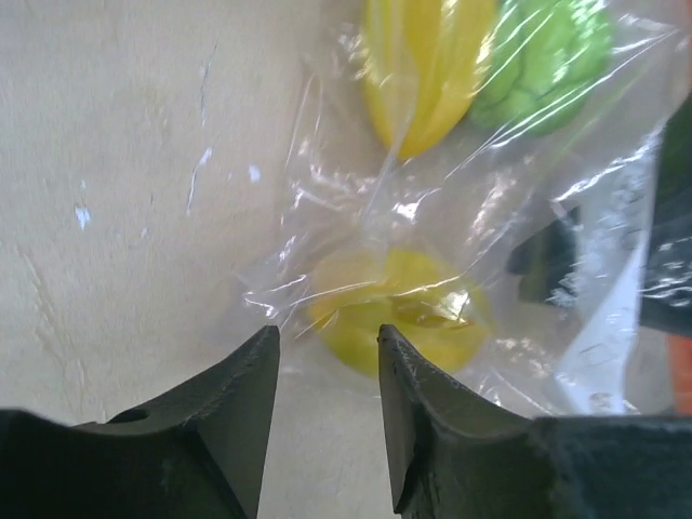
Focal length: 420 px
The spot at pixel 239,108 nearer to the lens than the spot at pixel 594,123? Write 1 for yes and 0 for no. 1
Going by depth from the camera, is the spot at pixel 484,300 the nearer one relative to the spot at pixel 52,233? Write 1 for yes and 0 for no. 0
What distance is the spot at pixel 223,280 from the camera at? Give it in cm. 18.9 cm.
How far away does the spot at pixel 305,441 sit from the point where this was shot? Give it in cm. 21.0 cm.
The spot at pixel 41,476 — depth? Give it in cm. 3.6 cm.
